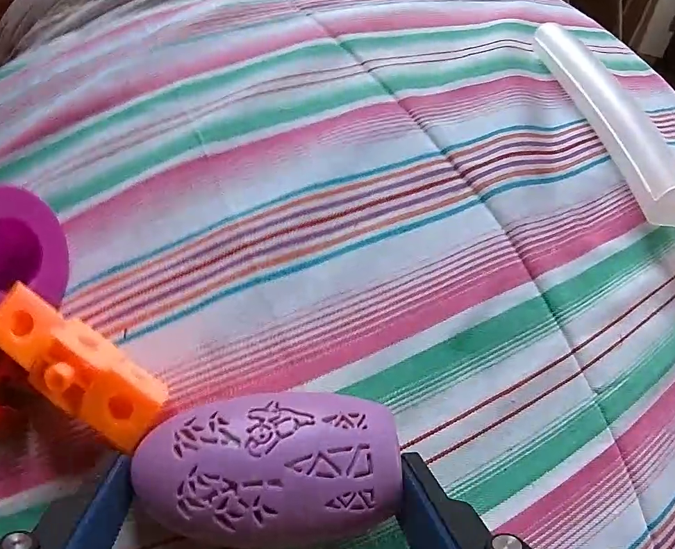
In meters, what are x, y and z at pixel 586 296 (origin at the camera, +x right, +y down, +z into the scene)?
(0.102, 0.005, 0.154)

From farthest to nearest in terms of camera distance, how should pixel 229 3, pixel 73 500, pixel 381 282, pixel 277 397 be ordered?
pixel 229 3
pixel 381 282
pixel 277 397
pixel 73 500

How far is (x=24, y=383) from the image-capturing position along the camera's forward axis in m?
0.112

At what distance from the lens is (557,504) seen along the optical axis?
11.2 cm

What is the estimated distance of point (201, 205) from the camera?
163 mm

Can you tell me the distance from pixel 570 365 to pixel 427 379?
58 millimetres

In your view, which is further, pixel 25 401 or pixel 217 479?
pixel 25 401

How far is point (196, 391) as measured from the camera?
126 millimetres

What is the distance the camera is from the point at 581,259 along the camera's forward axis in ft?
0.534

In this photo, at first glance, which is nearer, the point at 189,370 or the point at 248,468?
the point at 248,468

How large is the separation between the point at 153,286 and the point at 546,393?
14.5 cm

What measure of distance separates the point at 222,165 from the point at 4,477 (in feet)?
0.496

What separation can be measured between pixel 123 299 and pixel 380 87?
16.0 cm

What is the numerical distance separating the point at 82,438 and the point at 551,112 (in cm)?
27.5

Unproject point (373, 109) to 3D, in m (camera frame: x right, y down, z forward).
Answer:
(0.020, -0.080, 0.197)

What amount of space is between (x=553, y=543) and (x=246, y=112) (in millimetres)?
214

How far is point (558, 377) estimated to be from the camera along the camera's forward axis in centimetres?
13.5

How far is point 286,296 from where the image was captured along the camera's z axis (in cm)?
14.5

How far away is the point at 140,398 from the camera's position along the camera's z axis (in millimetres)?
104

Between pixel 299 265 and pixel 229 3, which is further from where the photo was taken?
pixel 229 3

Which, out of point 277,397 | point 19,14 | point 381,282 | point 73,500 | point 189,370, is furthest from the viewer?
point 19,14

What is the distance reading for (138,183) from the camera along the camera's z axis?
168mm

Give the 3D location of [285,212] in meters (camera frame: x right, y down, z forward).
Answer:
(-0.019, -0.024, 0.162)
